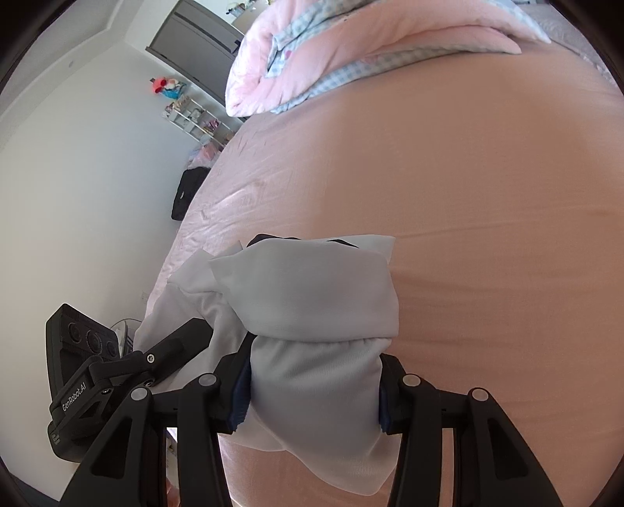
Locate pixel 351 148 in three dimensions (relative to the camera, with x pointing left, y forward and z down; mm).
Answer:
(-66, 360, -205)

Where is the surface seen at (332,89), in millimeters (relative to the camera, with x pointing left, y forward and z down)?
(-63, 566, -543)

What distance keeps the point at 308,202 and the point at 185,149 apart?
229.2 cm

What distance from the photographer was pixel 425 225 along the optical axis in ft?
0.71

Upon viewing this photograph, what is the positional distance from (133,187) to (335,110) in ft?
6.44

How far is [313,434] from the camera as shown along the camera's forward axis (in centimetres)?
7.5

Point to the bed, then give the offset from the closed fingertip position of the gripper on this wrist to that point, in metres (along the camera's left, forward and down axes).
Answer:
[487, 194], offset (-0.170, 0.050, -0.111)

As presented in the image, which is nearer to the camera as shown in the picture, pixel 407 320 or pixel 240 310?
pixel 240 310

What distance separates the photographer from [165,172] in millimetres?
1793

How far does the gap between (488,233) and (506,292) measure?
57 millimetres

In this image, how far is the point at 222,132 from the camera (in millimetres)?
2111

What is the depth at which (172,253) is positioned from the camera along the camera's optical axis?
79.1 centimetres

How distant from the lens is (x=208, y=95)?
201.2 centimetres

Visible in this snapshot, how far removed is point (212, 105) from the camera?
80.69 inches

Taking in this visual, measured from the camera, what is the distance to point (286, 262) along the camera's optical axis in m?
0.09

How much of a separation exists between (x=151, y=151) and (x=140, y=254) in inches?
38.29

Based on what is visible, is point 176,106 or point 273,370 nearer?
point 273,370

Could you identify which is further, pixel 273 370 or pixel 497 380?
pixel 497 380
